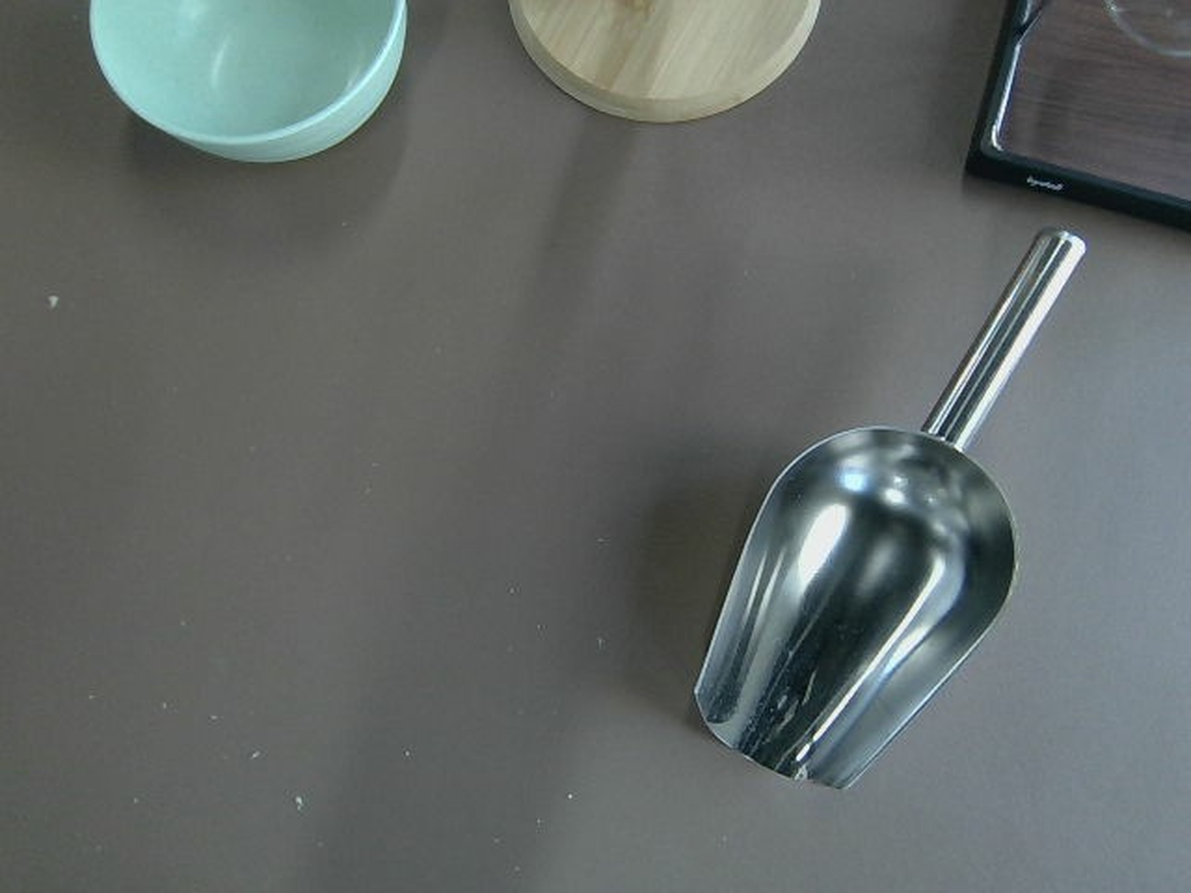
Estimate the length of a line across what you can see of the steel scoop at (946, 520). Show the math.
Physical size ≈ 8.3 cm
Opposite edges: (826, 440), (1015, 566)
Size in pixels = √((1015 − 826)² + (566 − 440)²) = 227 px
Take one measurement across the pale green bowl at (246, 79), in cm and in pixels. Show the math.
Physical size ≈ 11.5 cm
Opposite edges: (108, 80), (391, 80)
Size in pixels = 391 − 108 = 283 px
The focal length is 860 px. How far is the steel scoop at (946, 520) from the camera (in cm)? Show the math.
Depth = focal length × physical size / size in pixels = 860 × 8.3 / 227 = 31.4 cm
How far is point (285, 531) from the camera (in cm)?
37.7
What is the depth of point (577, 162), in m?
0.40
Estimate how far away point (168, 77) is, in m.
0.39
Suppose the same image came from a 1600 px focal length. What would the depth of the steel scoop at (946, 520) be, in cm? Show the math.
Depth = focal length × physical size / size in pixels = 1600 × 8.3 / 227 = 58.5 cm
